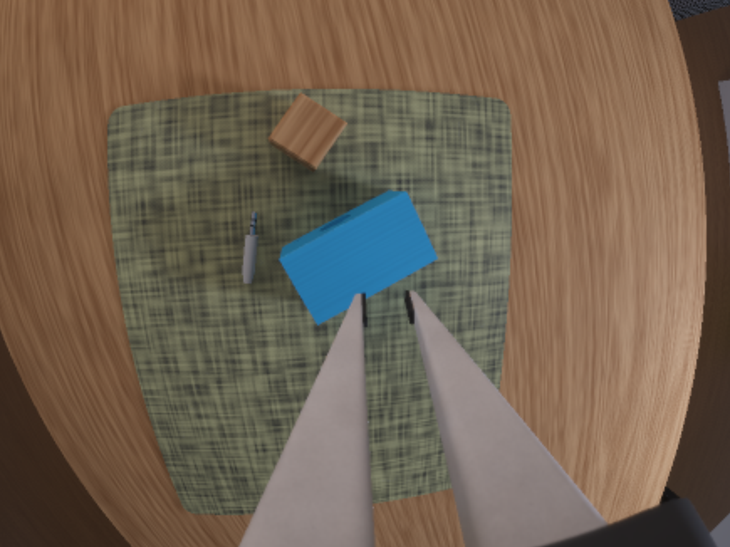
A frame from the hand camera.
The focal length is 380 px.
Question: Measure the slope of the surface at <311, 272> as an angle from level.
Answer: 0°

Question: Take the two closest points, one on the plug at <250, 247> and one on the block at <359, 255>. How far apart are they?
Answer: 15mm

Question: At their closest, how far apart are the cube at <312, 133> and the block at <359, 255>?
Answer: 30mm

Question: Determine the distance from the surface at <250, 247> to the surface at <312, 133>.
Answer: 75mm

